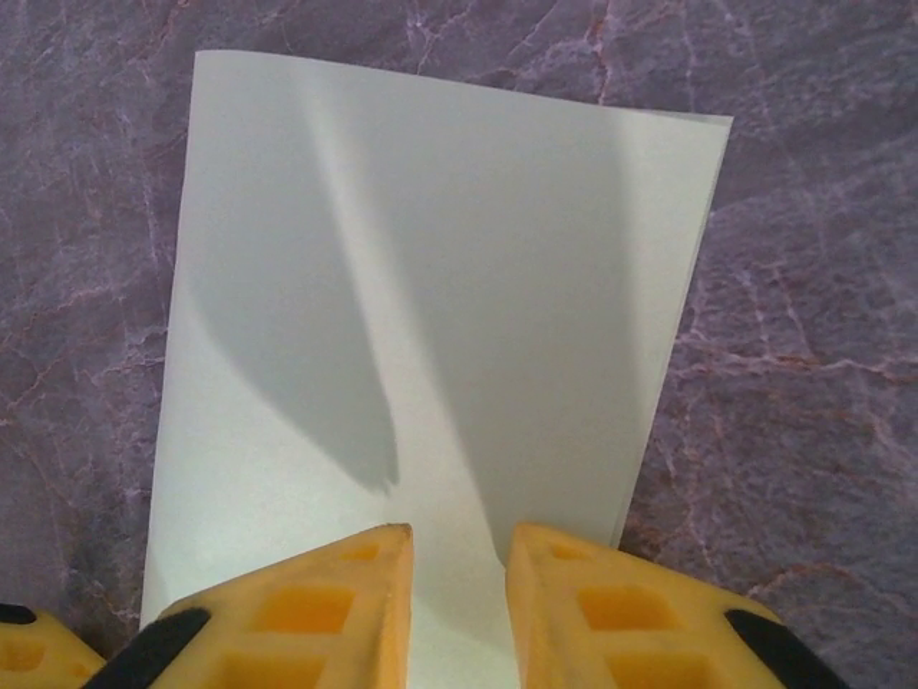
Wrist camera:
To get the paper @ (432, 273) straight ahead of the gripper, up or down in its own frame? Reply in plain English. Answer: It's up in the gripper's frame.
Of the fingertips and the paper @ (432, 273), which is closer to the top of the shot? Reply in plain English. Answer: The paper @ (432, 273) is nearer the top of the shot than the fingertips.
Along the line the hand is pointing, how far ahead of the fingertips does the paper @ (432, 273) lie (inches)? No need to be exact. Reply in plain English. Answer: 1 inch or so.
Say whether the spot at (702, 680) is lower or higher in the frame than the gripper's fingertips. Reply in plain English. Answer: In the frame, the spot at (702, 680) appears lower than the gripper's fingertips.
